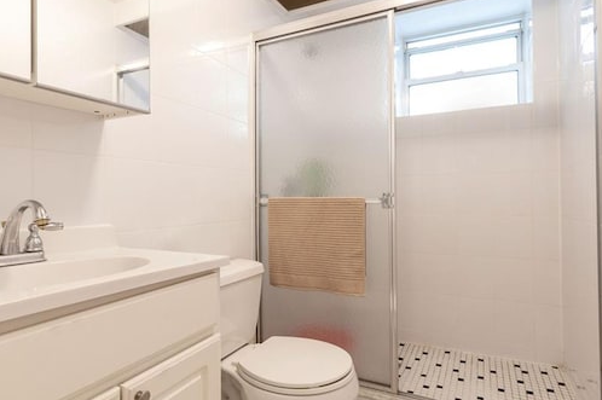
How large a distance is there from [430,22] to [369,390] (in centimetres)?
222

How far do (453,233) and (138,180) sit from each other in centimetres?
181

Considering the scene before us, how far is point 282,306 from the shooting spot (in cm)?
185

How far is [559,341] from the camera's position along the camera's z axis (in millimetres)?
1958

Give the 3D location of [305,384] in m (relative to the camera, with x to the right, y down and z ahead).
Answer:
(0.01, 0.56, 1.09)

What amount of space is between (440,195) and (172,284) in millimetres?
1861

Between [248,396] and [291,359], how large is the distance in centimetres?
19

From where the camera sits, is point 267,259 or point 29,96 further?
point 267,259

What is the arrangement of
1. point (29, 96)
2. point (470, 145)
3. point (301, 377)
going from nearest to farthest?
point (29, 96) → point (301, 377) → point (470, 145)

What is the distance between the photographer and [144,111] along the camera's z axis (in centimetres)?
110

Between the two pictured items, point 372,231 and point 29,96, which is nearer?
point 29,96

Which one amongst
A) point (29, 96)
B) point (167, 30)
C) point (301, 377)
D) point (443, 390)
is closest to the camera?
point (29, 96)

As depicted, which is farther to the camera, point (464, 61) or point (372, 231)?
point (464, 61)

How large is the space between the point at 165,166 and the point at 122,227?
292mm

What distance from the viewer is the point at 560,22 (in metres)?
1.87

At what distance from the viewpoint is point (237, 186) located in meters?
1.81

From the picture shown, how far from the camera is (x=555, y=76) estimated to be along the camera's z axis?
1951 millimetres

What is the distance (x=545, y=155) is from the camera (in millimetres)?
1968

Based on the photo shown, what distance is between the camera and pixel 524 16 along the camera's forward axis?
7.08 feet

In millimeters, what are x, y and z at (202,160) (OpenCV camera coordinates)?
(-441, -179, 1582)

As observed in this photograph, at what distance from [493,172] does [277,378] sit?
1728mm

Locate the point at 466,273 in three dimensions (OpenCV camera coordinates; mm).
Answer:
(1019, 454, 2163)

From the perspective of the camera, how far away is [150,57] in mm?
1282
